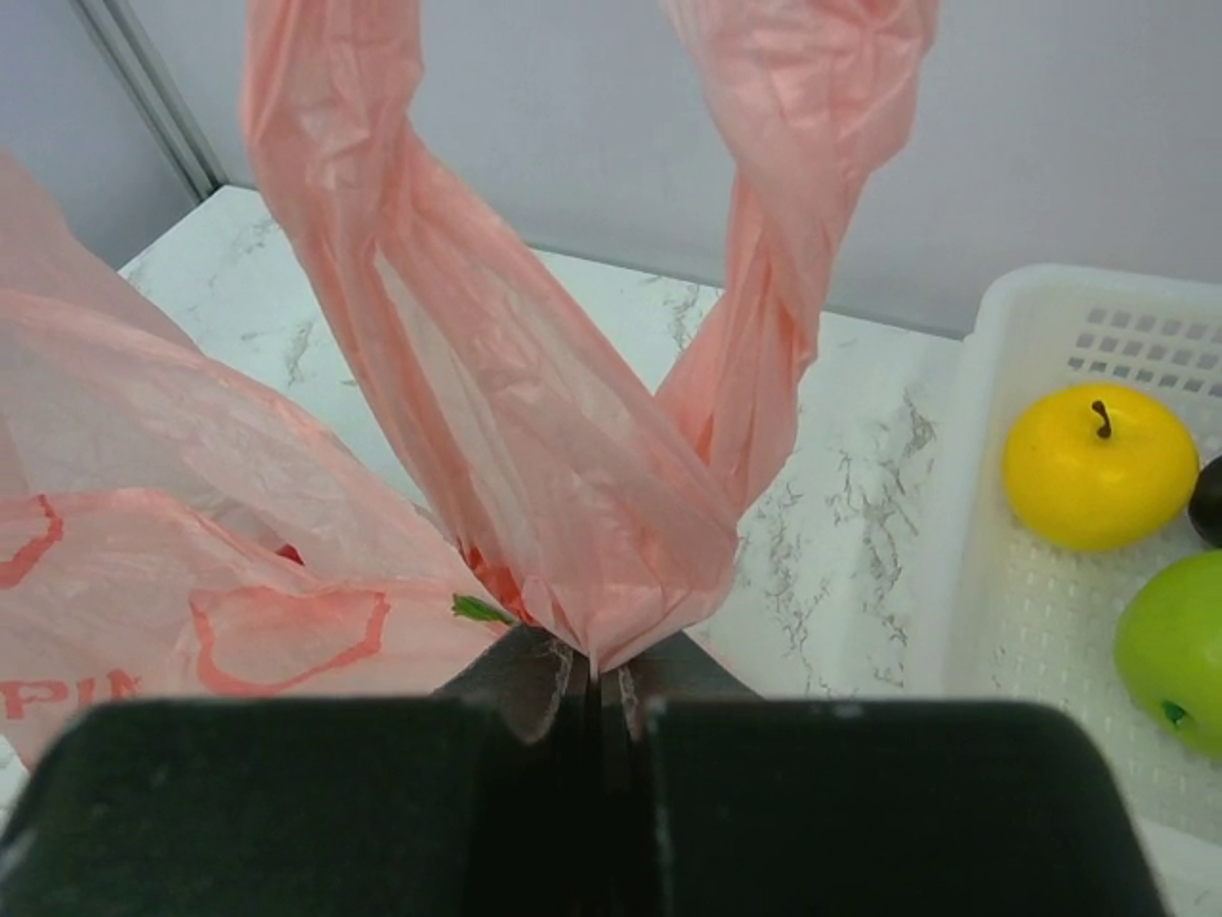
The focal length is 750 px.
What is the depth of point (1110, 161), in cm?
38.6
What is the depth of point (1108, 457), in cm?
33.2
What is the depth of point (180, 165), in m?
0.716
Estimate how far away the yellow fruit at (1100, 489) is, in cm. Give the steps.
True span ≈ 7.7 cm
Endpoints: (1100, 384), (1100, 549)
Apparent span = 549 - 384 = 165 px
Distance from the camera = focal length × true span / apparent span = 750 × 7.7 / 165 = 35.0 cm
